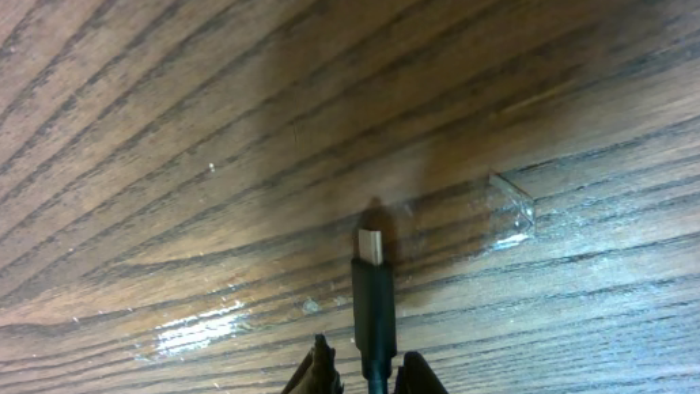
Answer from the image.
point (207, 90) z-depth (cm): 9.3
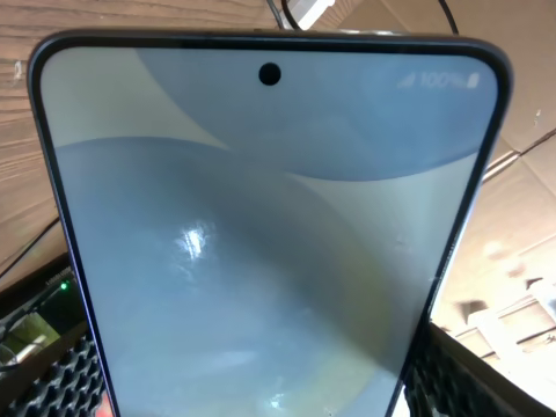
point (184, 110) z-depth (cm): 5.9
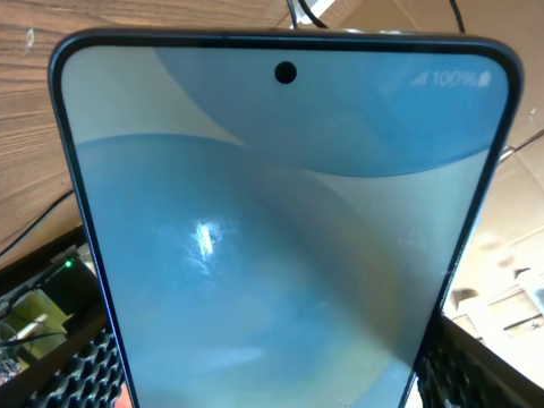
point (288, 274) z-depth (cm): 7.6
